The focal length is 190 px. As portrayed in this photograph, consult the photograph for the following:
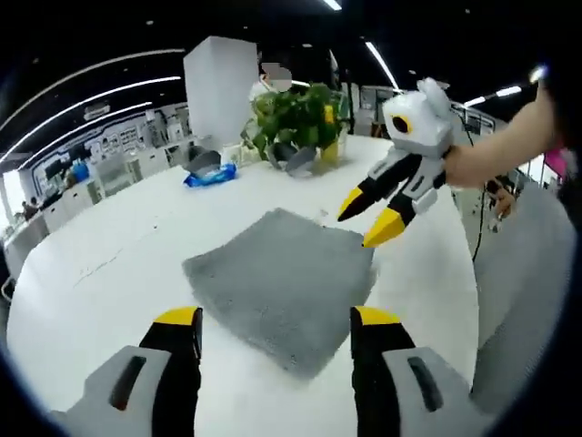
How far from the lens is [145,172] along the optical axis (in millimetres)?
2035

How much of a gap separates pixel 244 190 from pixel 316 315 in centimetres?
38.4

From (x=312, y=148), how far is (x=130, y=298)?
1.823 ft

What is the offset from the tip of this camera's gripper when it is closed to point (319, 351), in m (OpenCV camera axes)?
(0.035, 0.069, 0.020)

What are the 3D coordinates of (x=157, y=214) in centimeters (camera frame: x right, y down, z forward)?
(-31.5, -1.7, 40.7)

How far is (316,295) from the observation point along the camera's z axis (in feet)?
0.64

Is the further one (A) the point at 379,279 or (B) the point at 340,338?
(A) the point at 379,279

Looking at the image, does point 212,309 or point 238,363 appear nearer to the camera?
point 238,363

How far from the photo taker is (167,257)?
271 millimetres

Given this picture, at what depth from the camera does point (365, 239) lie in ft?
0.60

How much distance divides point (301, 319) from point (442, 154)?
23.1 centimetres

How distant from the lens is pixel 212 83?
8.070ft

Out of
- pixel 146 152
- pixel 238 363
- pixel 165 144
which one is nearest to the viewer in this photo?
pixel 238 363

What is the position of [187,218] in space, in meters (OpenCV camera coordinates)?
(-0.206, -0.005, 0.377)

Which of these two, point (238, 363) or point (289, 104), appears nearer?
point (238, 363)

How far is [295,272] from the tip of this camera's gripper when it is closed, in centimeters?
10.1

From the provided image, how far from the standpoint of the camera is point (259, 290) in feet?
0.66

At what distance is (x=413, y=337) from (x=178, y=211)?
49.3 cm

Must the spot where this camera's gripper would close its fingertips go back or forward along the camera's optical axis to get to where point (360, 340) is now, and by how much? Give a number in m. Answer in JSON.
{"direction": "back", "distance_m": 0.052}

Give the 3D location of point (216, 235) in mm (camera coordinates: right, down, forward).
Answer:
(-116, 25, 320)

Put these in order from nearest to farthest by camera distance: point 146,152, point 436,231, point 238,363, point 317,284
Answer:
point 238,363 → point 317,284 → point 436,231 → point 146,152

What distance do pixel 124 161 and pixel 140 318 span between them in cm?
259.7

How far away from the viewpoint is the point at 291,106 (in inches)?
20.79

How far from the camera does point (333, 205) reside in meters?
0.40

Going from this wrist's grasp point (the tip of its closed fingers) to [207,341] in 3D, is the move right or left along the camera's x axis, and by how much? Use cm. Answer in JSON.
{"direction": "left", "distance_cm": 7.5}

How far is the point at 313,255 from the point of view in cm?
24.6

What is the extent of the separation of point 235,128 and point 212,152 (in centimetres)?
293.8
